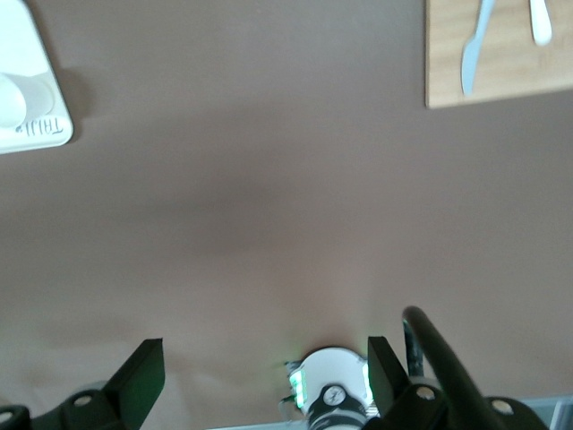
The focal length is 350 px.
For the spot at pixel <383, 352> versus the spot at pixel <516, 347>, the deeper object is the spot at pixel <516, 347>.
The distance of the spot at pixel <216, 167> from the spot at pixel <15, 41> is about 339 mm.
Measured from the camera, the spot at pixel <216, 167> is 593 mm away.
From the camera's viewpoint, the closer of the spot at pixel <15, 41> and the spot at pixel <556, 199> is the spot at pixel <15, 41>.
